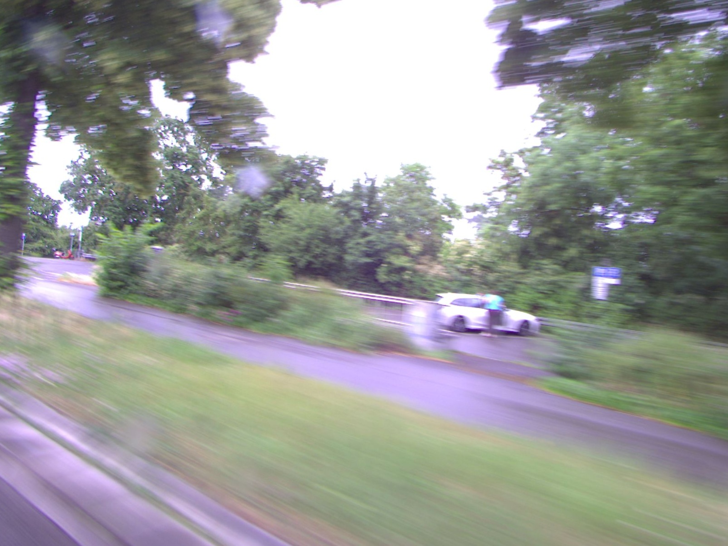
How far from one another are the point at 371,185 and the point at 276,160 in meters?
17.3

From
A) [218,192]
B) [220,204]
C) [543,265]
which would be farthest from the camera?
[218,192]

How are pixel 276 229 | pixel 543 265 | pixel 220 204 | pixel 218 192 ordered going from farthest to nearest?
pixel 218 192
pixel 220 204
pixel 276 229
pixel 543 265

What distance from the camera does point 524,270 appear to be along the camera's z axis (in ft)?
71.1

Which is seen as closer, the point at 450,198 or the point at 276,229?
the point at 276,229

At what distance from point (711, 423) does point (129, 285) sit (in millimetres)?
13952

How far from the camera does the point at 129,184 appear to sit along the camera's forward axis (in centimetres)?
1339

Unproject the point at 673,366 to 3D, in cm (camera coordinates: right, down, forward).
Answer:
(449, 130, 619)

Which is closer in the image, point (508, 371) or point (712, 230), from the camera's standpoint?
point (508, 371)

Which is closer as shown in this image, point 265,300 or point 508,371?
point 508,371

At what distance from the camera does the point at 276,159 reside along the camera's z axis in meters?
8.81

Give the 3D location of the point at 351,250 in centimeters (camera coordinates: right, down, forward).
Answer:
(-64, -116, 2496)

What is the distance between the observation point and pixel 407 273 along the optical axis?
24.3 metres

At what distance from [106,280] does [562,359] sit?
1245 centimetres

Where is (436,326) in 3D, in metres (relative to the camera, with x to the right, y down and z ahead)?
(1.61, 1.13, 9.85)

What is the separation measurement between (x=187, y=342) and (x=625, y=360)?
6486mm

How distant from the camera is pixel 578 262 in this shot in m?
21.9

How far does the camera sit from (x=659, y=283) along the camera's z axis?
19901 millimetres

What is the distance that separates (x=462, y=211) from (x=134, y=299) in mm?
36259

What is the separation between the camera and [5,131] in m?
7.65

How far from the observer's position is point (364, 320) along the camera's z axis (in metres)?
8.92

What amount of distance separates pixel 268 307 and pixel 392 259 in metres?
15.0

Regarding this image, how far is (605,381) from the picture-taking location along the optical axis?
21.0ft
